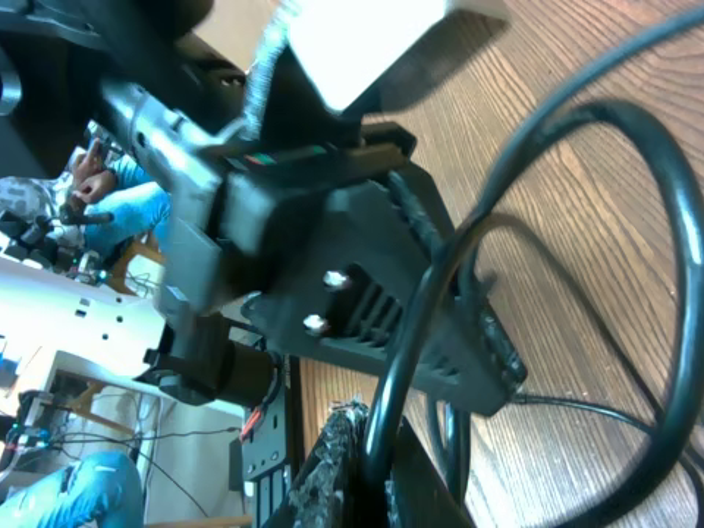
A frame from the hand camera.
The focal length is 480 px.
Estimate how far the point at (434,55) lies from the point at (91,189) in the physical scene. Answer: about 1.770 metres
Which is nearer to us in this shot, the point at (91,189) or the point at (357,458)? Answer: the point at (357,458)
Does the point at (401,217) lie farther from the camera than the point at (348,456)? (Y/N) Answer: Y
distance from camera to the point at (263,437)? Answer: about 0.502 metres
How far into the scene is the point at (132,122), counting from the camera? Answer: about 0.174 metres
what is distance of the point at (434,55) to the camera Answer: about 0.120 metres
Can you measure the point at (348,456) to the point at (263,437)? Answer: about 0.464 metres
